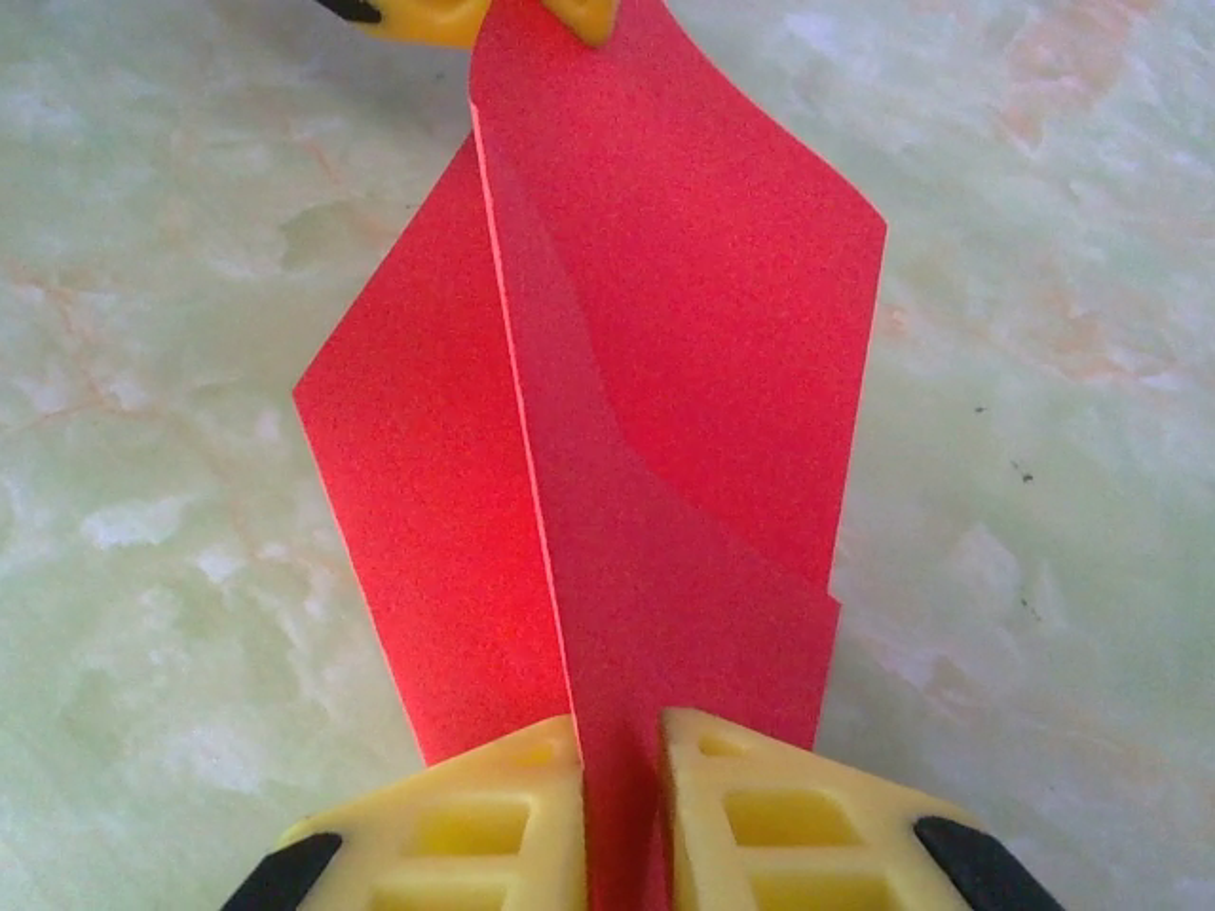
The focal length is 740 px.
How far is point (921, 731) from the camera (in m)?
0.12
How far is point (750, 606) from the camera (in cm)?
12.1
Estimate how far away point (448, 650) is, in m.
0.11
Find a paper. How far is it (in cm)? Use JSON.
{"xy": [686, 289], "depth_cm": 14.8}
